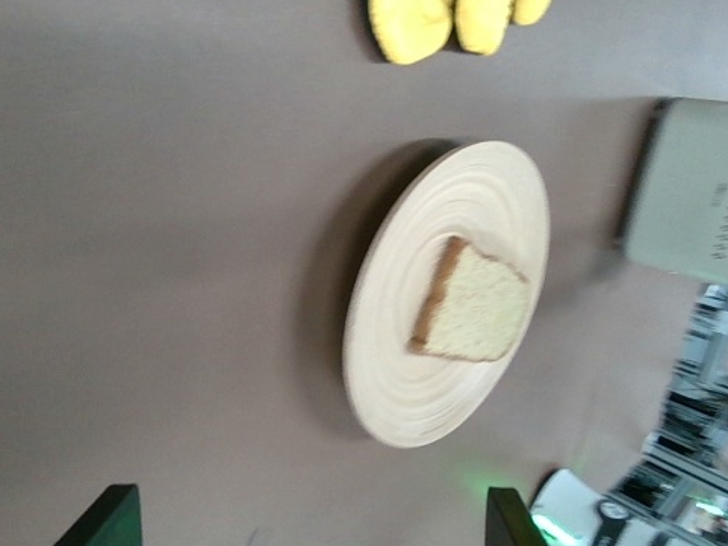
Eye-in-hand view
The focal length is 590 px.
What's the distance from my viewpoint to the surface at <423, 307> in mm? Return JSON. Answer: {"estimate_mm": 563}
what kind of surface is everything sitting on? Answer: Everything sits on a plain, smooth, grayish-brown surface.
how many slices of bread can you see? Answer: There is one slice of bread.
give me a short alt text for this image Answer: A slice of bread on a pale round plate, with yellow objects and a pale gray-green boxy item partly in view nearby.
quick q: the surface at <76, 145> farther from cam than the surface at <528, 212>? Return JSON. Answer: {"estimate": false}
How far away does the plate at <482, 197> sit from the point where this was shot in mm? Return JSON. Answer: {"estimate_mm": 564}
